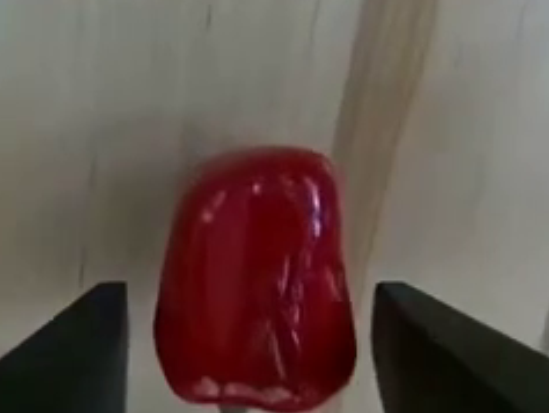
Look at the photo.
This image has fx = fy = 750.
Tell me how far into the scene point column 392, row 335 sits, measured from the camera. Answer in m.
About 0.107 m from the camera.
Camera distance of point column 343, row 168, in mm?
That's 117 mm.
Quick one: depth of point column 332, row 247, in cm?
Close to 10.0 cm.
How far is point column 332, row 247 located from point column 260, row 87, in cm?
Straight line: 2.7 cm.
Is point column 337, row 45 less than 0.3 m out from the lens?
Yes
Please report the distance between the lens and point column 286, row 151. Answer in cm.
It's about 10.1 cm away.
